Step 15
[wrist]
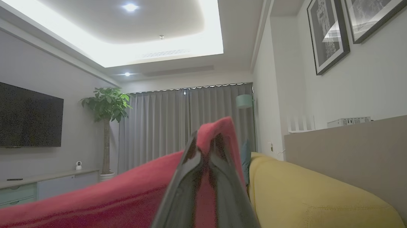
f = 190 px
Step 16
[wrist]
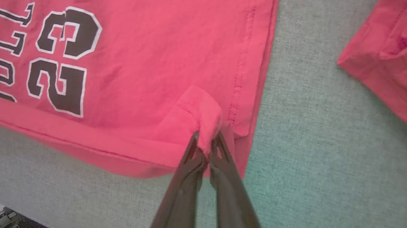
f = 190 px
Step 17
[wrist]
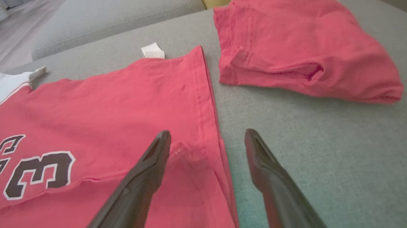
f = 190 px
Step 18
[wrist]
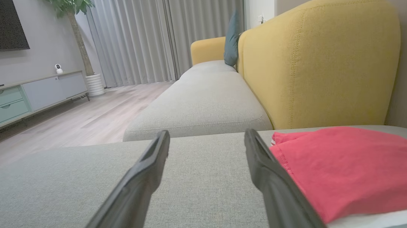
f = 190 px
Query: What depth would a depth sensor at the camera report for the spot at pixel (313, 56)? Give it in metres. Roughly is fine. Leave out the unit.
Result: 0.5
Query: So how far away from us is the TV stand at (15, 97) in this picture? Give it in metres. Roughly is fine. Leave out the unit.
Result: 1.9
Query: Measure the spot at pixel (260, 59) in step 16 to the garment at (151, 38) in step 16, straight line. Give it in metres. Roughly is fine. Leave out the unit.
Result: 0.1
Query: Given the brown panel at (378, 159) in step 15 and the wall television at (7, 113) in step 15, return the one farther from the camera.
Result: wall television
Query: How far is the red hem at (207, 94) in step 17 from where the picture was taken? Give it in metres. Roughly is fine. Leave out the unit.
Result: 0.2
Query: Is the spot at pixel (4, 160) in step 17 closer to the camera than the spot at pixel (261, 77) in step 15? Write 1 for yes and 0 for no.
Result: 1
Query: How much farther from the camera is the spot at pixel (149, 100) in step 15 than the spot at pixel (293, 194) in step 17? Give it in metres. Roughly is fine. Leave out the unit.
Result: 4.1
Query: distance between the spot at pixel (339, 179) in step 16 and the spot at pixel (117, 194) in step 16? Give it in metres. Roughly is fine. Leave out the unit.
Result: 0.2
